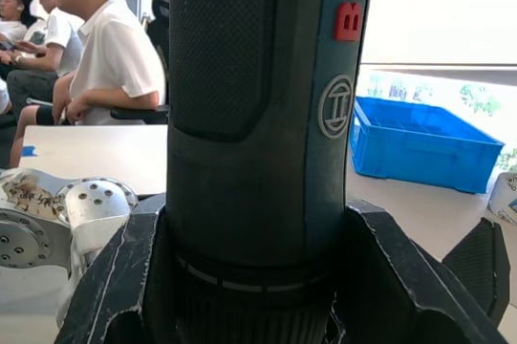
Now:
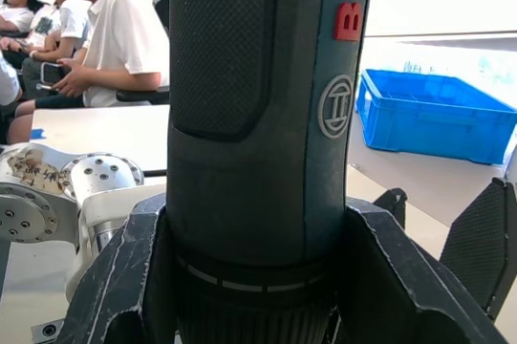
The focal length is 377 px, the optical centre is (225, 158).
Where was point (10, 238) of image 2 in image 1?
[3, 263]
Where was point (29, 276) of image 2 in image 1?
[18, 299]
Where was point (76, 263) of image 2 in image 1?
[68, 289]
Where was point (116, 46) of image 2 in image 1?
[107, 67]
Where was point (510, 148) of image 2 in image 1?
[493, 178]
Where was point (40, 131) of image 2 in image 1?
[31, 148]
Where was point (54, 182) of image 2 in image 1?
[49, 207]
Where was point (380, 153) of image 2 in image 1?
[369, 179]
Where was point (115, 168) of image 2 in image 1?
[109, 193]
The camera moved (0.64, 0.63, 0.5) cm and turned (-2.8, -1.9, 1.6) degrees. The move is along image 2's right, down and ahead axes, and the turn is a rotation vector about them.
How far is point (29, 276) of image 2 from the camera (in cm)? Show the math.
Match in image 1: (18, 299)
Lens distortion: small
With the camera's turn undone = (18, 299) rotated by (2.8, 1.9, -1.6) degrees = (41, 281)
Disparity in x = 41 - 29 = 12 px
Pixels from centre = 41 - 225 = -184 px
Depth = (focal length * move right - pixels from centre * move ahead) / disparity = (377 * 0.64 - (-184) * 0.5) / 12 = (241.28 - (-92)) / 12 = 333.28 / 12 = 27.8 cm
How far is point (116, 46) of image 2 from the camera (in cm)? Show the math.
Match in image 1: (107, 67)
Lens distortion: small
With the camera's turn undone = (107, 67) rotated by (2.8, 1.9, -1.6) degrees = (116, 51)
Disparity in y = 51 - 46 = 5 px, too small to triangulate
Estimated depth ~ 116.2 cm
